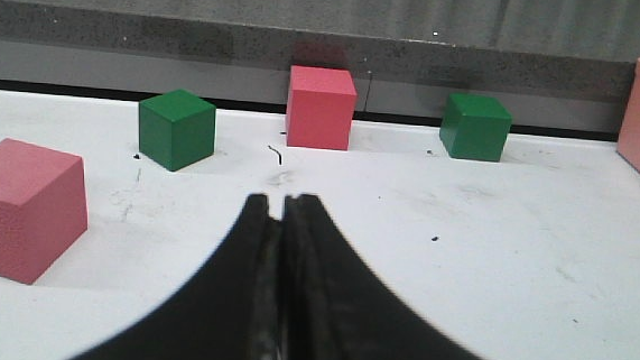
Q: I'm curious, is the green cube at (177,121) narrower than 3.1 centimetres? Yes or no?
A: No.
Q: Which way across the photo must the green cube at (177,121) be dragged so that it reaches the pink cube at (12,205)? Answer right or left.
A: left
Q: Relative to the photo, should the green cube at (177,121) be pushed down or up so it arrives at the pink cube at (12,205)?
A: down
